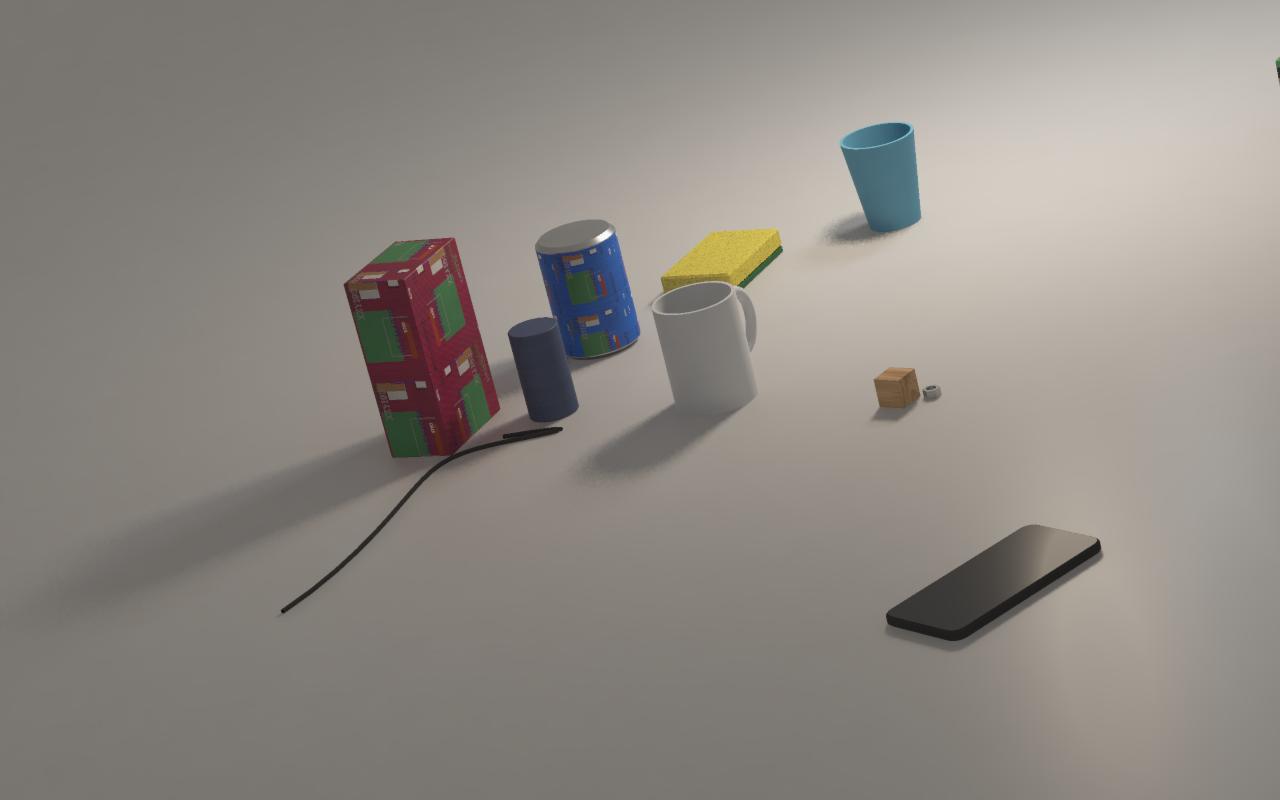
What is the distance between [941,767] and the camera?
232.4 cm

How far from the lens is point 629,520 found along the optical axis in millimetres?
2830

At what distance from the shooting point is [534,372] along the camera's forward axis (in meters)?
3.058

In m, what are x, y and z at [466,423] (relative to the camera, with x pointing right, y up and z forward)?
(-0.150, -0.020, 3.077)

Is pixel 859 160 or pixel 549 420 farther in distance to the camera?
pixel 859 160

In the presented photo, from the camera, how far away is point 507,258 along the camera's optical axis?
3.521 meters

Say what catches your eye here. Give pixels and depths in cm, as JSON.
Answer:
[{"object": "cup", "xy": [884, 174], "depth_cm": 330.0}, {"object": "mug", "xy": [707, 346], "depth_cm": 297.7}]

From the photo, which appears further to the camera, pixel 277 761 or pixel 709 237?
pixel 709 237

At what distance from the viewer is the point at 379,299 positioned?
3.015 m

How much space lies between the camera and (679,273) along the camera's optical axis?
3.283 m

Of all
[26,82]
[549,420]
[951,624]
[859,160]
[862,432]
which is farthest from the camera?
[26,82]

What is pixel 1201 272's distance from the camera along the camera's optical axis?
304.2 cm

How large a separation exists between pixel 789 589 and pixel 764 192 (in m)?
0.953

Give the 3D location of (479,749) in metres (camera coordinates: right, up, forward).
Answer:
(-0.113, -0.247, 2.509)

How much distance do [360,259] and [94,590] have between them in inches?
29.73

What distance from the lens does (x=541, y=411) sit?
3.072 meters

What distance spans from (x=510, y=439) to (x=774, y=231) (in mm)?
418

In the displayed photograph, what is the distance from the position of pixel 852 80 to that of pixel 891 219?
51.8 centimetres
